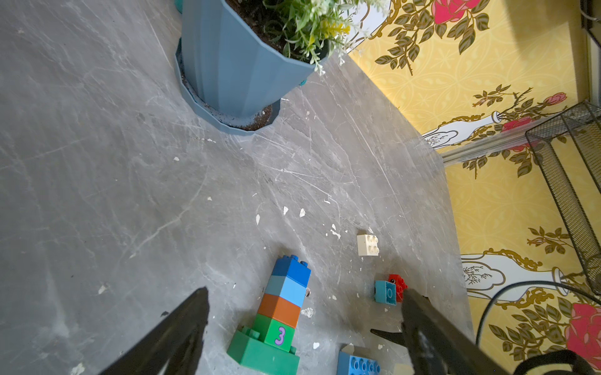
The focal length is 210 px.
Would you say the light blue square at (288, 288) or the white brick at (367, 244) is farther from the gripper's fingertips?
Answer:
The white brick.
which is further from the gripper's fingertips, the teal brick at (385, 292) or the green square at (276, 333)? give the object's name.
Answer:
The teal brick.
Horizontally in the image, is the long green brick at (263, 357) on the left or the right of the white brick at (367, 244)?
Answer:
Left.
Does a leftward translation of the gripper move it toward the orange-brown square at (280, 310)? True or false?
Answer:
True.
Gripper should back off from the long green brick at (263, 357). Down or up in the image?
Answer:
Up.
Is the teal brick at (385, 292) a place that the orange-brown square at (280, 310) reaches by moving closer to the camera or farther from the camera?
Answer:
Farther.
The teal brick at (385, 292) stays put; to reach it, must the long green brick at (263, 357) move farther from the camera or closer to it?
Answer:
Farther.
